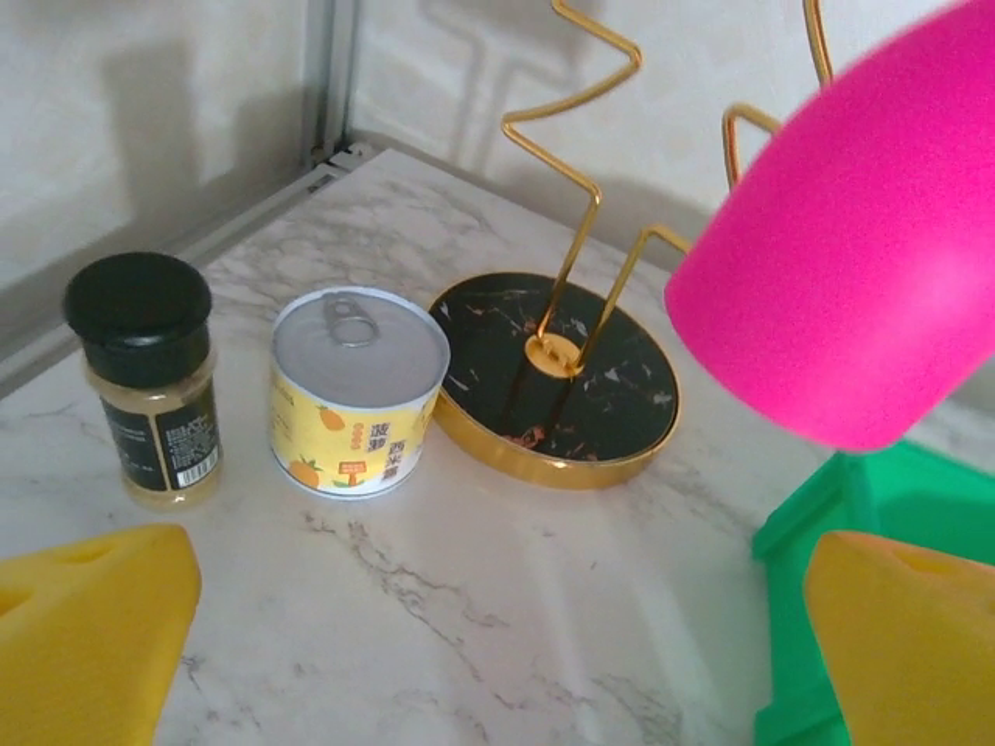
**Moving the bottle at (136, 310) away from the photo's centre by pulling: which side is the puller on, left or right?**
Left

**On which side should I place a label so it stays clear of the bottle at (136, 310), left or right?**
Right

